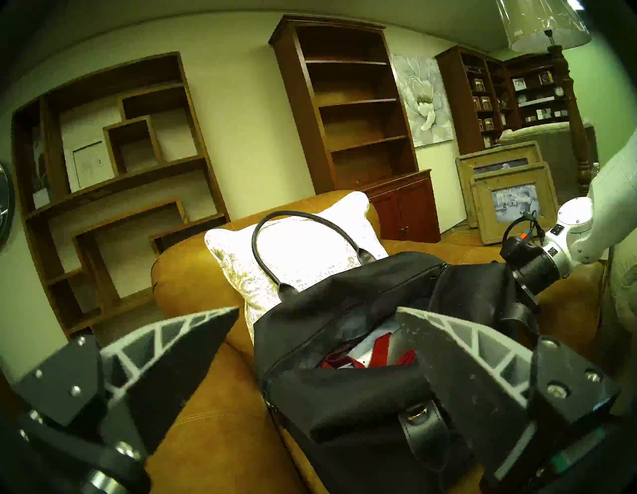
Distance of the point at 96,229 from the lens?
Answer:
Around 113 centimetres.
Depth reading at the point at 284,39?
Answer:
The point at 284,39 sits about 153 centimetres away.
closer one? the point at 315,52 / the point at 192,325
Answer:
It looks like the point at 192,325 is nearer.
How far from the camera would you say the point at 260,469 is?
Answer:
Close to 28 centimetres.
